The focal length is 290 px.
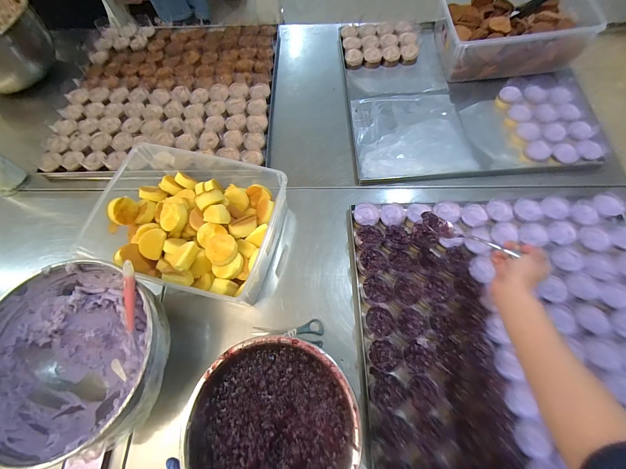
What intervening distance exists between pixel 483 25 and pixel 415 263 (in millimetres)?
745

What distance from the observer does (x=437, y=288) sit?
1.881 ft

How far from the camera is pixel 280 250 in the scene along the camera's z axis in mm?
662

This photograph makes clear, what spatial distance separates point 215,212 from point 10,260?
617 mm

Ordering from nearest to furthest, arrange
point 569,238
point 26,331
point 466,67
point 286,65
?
point 26,331, point 569,238, point 466,67, point 286,65

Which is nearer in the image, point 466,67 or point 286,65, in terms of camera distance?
point 466,67

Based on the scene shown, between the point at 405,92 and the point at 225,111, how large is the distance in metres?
0.511

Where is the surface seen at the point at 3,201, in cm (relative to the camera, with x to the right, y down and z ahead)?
(-79.7, -8.4, 73.8)

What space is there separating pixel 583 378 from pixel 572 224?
424 mm

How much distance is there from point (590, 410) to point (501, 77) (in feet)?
2.736

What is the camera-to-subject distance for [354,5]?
7.429 feet

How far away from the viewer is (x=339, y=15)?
2.301 m

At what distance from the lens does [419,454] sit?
1.536 feet

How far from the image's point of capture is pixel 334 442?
47.0 centimetres

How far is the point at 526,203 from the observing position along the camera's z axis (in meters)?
0.642

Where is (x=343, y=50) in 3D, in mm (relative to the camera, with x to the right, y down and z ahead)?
(94, -571, 891)

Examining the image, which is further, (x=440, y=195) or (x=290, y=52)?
(x=290, y=52)

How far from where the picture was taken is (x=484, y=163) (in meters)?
0.697

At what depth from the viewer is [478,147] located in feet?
2.371

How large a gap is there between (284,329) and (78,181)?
69.6cm

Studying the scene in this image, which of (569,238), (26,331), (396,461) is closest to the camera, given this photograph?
(396,461)

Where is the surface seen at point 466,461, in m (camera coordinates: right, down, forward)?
(0.246, 0.363, 0.459)
